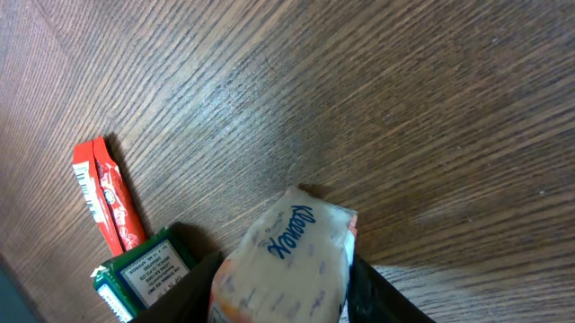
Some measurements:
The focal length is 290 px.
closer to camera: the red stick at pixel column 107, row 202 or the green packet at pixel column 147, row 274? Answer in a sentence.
The closer one is the green packet.

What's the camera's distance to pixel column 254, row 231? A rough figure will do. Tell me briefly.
Approximately 77 mm.

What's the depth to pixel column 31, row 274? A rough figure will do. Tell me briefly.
Maybe 267 mm.

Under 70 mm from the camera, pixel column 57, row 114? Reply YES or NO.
NO

